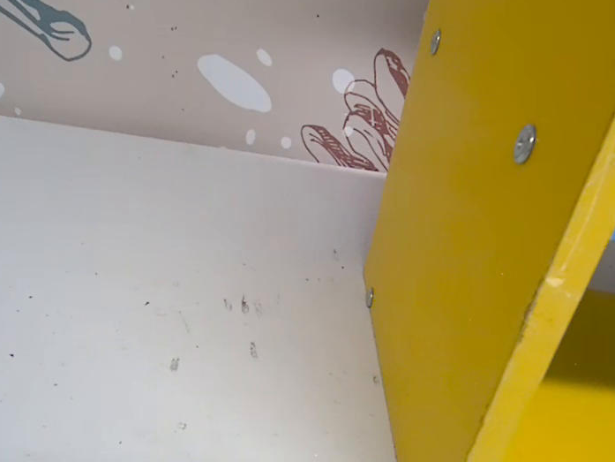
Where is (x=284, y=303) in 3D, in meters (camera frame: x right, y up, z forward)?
(-0.012, -0.040, 0.338)

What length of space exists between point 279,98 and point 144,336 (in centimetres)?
27.8

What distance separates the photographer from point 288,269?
1.208 ft

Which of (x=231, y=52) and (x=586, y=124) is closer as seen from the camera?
(x=586, y=124)

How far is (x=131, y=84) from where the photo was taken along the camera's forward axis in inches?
19.80

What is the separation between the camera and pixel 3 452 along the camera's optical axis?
0.220 meters

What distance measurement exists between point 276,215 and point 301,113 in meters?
0.129

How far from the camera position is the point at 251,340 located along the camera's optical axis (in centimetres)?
30.3

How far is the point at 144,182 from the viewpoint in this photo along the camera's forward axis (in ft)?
1.424

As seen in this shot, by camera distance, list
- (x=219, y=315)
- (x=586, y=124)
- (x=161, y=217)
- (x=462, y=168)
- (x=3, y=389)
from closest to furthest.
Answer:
(x=586, y=124) < (x=462, y=168) < (x=3, y=389) < (x=219, y=315) < (x=161, y=217)

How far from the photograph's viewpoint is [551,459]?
24.6cm

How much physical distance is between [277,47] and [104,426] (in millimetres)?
344

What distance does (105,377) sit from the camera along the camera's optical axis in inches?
10.32

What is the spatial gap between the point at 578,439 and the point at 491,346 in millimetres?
124

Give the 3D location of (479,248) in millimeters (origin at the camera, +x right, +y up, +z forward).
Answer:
(57, -6, 196)

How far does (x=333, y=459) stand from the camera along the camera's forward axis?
24.2 centimetres

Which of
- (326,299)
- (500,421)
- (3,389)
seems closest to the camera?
(500,421)

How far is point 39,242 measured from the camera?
346 mm

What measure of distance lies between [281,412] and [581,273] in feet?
0.504

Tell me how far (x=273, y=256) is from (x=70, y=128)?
218 millimetres

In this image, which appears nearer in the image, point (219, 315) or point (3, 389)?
point (3, 389)

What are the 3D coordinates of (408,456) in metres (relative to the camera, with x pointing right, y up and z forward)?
(0.042, -0.086, 0.233)

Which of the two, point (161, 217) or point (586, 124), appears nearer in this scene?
point (586, 124)
